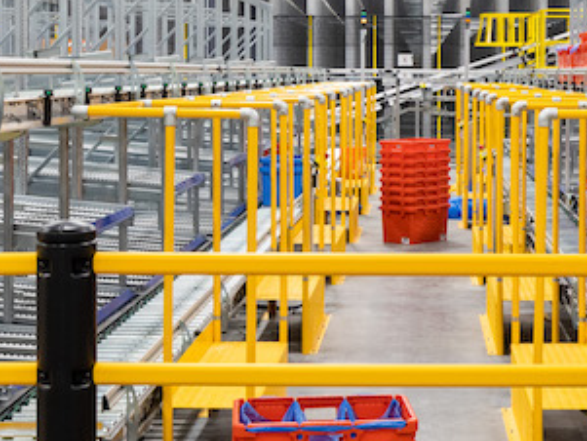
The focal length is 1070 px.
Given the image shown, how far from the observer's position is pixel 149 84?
8.35 metres

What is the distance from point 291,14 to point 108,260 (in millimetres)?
23706

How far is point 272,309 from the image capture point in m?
9.01

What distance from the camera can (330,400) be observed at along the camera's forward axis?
508 centimetres

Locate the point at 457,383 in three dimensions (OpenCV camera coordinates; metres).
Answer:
(0.38, 0.38, 2.51)

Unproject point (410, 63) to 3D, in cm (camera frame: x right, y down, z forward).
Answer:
(274, -367, 2479)

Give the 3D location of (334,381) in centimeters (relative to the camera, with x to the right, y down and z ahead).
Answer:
(9, 36, 243)

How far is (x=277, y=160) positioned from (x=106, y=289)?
1573 mm

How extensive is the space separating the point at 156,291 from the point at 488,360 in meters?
2.42

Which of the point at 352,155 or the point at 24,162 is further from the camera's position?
the point at 352,155

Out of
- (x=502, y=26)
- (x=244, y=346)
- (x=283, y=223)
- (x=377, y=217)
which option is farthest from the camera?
(x=502, y=26)

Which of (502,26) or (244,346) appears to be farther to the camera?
(502,26)

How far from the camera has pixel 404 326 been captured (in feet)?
29.5

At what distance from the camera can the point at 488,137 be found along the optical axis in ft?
30.9

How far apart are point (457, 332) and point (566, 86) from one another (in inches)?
224

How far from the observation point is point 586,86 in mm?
11606

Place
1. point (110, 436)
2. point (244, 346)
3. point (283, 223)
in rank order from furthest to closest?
1. point (283, 223)
2. point (244, 346)
3. point (110, 436)

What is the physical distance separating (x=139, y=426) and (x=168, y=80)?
14.7 ft

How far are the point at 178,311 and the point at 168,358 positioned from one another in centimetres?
128

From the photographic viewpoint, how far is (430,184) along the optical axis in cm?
1276

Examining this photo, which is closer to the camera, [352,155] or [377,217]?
[352,155]

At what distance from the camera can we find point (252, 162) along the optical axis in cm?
669

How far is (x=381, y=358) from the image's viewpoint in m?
8.14
